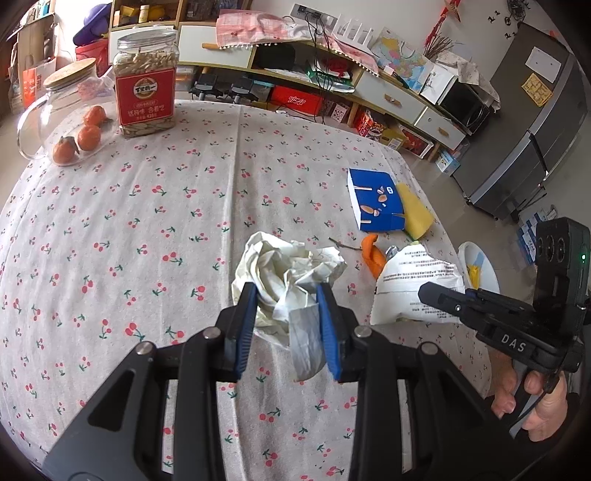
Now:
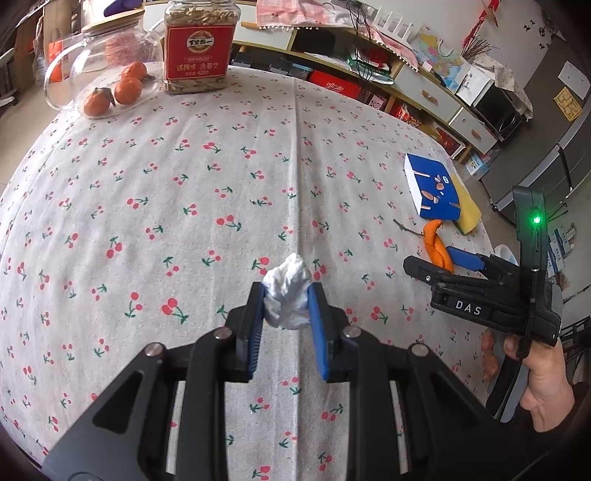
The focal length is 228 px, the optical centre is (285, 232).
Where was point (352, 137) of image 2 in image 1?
[293, 161]
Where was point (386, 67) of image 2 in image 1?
[347, 76]
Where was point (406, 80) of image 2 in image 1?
[368, 86]
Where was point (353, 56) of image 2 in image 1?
[313, 68]
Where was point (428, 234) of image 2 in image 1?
[365, 248]
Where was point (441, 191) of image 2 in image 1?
[384, 202]
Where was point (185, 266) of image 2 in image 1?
[140, 297]
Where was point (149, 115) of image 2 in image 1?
[108, 161]
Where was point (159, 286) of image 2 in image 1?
[122, 313]
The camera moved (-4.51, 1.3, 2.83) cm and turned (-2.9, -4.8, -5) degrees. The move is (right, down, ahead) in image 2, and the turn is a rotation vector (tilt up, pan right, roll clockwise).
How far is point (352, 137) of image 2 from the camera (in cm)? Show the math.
Match in image 1: (293, 161)
Lens distortion: too large to triangulate
Depth by eye ~ 28.5 cm
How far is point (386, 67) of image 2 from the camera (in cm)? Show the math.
Match in image 1: (347, 76)
Lens distortion: too large to triangulate
Depth by eye ~ 85.4 cm
